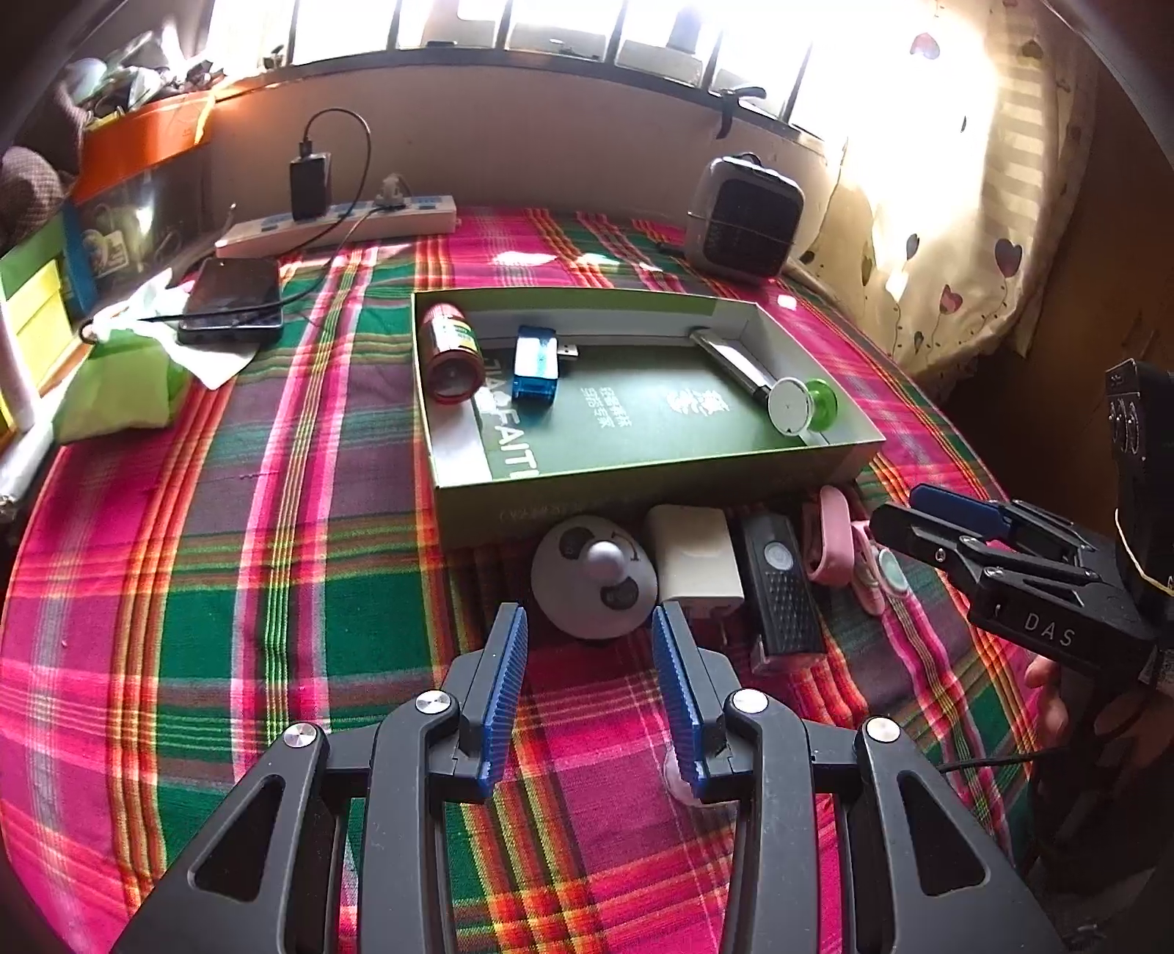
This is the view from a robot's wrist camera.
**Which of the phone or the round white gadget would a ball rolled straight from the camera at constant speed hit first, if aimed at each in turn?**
The round white gadget

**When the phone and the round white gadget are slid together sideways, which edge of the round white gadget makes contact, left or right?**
Left

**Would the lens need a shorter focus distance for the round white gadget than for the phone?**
Yes

